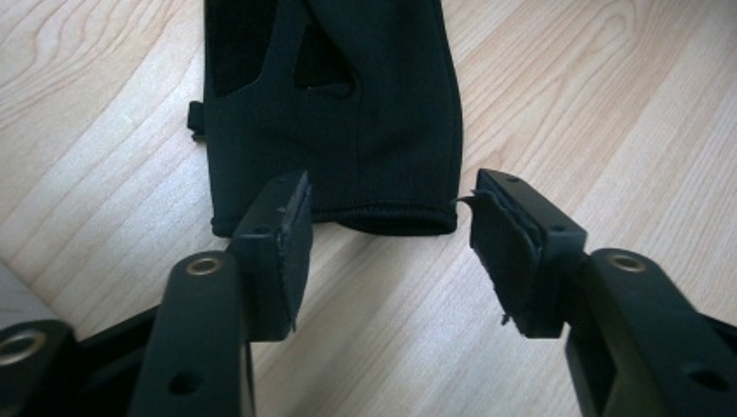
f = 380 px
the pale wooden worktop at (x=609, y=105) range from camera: 170 millimeters
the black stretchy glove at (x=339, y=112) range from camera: 137 millimeters
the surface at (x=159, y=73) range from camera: 142 millimeters
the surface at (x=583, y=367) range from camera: 69 millimeters
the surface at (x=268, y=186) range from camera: 95 millimeters
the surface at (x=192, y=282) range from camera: 67 millimeters
